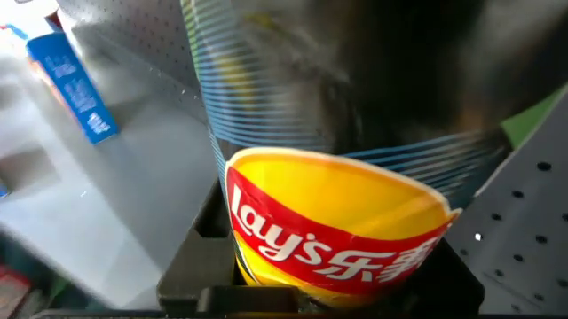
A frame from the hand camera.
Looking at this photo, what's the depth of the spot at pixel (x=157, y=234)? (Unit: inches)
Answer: about 12.5 inches
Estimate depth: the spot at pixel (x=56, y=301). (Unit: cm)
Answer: about 14.4 centimeters
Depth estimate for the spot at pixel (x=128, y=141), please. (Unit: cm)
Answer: about 41.5 centimeters
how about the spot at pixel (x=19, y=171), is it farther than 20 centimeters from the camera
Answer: yes
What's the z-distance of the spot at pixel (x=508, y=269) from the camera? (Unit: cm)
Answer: about 20.7 centimeters
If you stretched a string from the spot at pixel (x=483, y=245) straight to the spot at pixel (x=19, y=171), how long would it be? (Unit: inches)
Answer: about 21.0 inches
